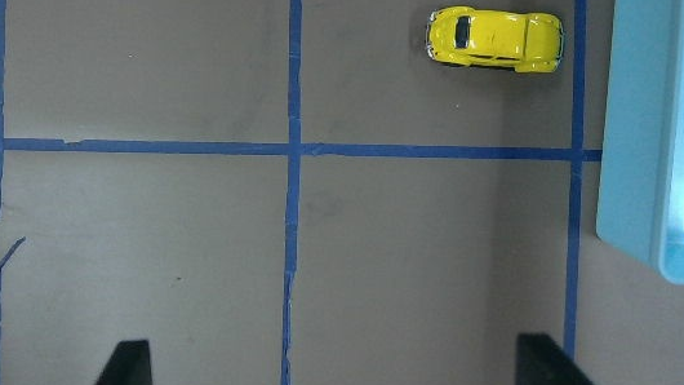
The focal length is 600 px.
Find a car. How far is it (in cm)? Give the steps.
Position in the image: (465, 36)
Edges: (425, 34), (563, 45)
Size in pixels = sqrt((563 - 425)^2 + (45 - 34)^2) = 138 px
Physical size ≈ 11.0 cm
Depth = focal length * physical size / size in pixels = 600 * 11.0 / 138 = 47.8 cm
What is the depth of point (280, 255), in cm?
50.6
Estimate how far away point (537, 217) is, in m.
0.508
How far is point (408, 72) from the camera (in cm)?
50.4
